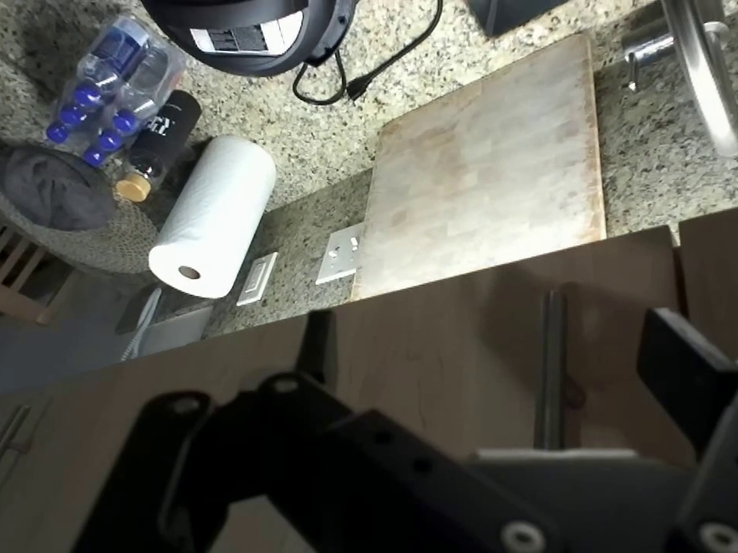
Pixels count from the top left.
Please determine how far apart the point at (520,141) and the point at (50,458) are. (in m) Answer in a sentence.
I'd say 0.677 meters.
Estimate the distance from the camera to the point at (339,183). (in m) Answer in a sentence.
The depth is 1.154 meters.
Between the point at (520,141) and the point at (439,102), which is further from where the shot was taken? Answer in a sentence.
The farther one is the point at (439,102).
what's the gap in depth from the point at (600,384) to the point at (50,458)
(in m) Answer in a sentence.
I'd say 0.320 meters.
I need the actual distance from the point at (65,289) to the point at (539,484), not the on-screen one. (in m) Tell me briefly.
Around 1.824 meters.
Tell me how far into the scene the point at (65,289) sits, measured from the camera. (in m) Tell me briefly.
Estimated at 1.671 meters.
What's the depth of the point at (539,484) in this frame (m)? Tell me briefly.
0.089 meters or so.
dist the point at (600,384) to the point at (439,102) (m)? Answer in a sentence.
They're about 0.774 meters apart.
